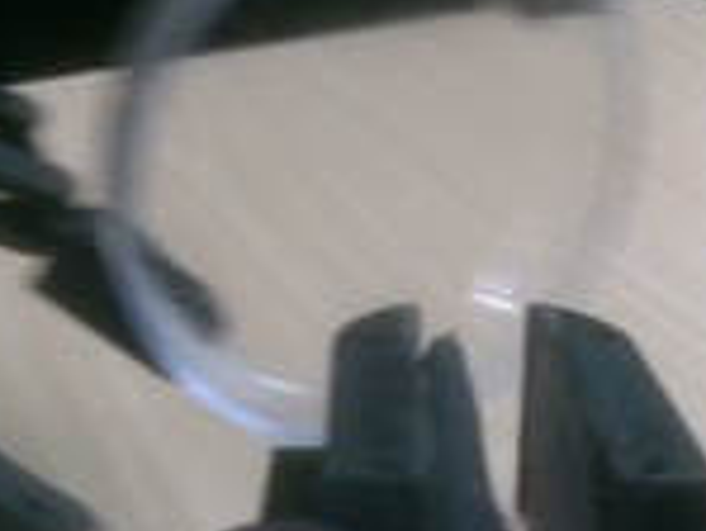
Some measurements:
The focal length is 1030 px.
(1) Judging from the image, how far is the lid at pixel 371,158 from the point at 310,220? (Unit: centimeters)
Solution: about 5 cm
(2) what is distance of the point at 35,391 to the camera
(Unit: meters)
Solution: about 0.31 m
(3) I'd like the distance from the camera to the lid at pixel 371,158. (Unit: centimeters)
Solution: about 42 cm
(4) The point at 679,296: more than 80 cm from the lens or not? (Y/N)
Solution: N
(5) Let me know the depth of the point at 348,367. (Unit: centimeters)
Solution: about 9 cm
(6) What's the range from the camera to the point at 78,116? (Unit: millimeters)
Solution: about 449 mm
